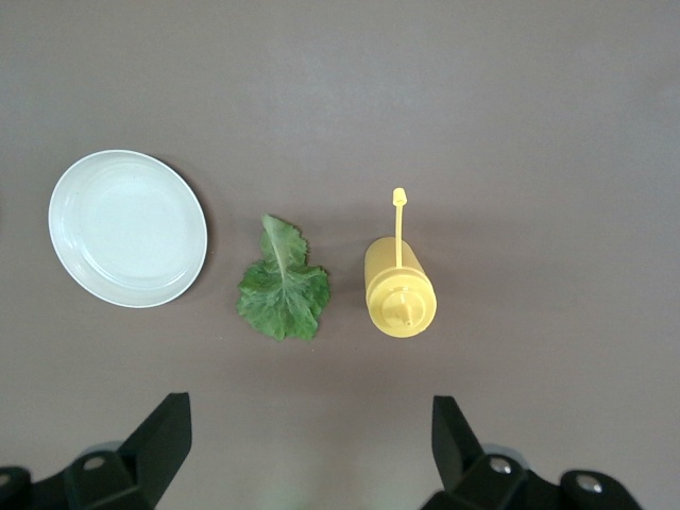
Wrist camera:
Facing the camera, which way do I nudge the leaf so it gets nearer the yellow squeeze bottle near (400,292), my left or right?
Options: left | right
left
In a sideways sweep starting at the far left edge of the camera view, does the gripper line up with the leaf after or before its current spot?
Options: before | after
before
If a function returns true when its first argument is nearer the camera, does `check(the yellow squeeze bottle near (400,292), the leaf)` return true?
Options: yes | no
yes
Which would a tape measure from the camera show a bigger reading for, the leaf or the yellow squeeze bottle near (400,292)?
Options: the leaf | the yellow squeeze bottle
the leaf
